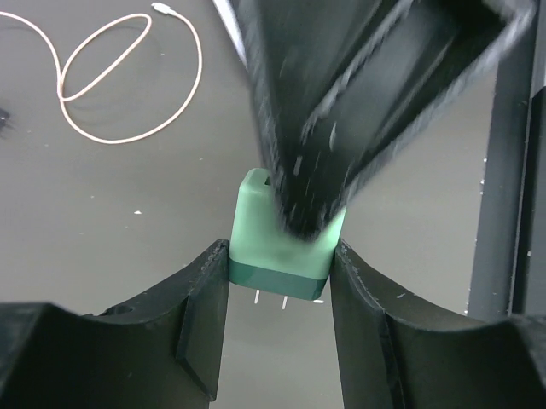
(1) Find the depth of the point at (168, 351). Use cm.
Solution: 6.7cm
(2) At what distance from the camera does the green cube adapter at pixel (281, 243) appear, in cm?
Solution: 12.5cm
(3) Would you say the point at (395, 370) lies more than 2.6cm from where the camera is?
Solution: yes
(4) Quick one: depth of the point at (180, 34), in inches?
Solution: 13.7in
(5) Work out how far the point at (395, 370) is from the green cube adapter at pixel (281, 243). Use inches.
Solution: 2.7in
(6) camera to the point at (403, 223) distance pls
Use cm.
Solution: 28.6cm
